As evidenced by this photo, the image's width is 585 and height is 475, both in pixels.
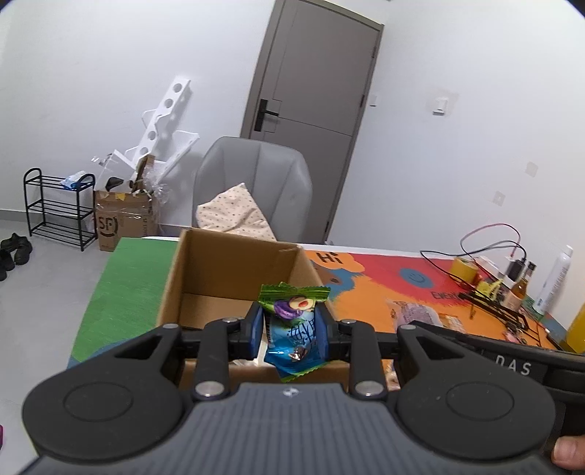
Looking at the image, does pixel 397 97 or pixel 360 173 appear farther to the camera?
pixel 360 173

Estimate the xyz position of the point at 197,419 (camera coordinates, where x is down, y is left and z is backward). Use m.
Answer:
(0.038, 0.020, -0.047)

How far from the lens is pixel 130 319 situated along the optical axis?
0.293 metres

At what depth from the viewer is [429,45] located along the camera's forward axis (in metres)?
1.178

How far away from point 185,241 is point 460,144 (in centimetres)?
130.8

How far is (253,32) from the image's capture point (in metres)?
1.454

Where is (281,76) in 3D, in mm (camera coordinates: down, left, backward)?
(-1189, 55, -1662)

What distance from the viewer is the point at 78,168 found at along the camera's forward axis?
1.497 meters

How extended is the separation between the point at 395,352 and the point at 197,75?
1955 millimetres

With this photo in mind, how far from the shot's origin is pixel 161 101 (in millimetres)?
1474

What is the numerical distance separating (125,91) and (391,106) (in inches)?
71.97

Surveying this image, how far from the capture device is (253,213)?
42.25 inches

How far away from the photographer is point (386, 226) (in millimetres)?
1612

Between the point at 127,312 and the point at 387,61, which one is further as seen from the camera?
the point at 387,61

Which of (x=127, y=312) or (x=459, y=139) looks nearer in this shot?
(x=127, y=312)

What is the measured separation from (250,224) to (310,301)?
946 millimetres

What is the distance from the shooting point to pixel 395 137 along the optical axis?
1556 mm

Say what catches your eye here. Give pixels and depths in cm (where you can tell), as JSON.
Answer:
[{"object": "open cardboard box", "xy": [234, 278], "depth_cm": 36.3}, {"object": "shoe rack", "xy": [55, 205]}, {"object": "grey chair", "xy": [256, 183], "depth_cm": 111.9}, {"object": "yellow tape roll", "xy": [463, 269], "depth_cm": 62.7}]
